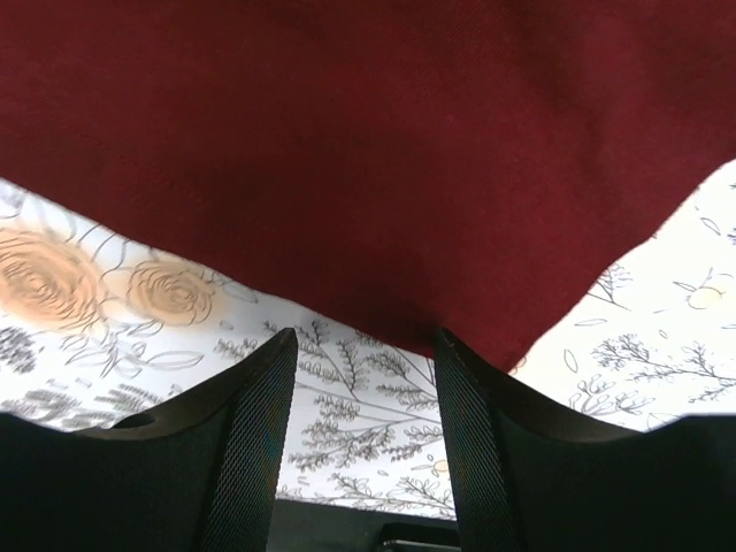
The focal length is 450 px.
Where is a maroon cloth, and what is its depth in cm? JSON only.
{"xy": [405, 167], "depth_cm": 12.0}
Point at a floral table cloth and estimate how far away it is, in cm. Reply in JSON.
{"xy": [116, 324], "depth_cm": 15.2}
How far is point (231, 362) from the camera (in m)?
0.164
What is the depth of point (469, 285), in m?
0.142
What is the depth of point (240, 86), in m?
0.108
